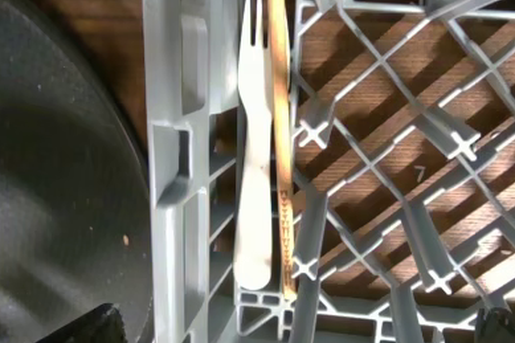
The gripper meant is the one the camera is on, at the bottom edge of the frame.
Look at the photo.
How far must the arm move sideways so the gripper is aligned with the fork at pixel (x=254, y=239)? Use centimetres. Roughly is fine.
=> Roughly 3 cm to the left for the fork at pixel (x=254, y=239).
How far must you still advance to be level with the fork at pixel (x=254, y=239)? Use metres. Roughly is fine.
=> The fork at pixel (x=254, y=239): 0.14 m.
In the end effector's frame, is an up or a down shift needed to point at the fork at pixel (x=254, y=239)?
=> To aim directly at the fork at pixel (x=254, y=239), the end effector must shift, in its own frame, down.
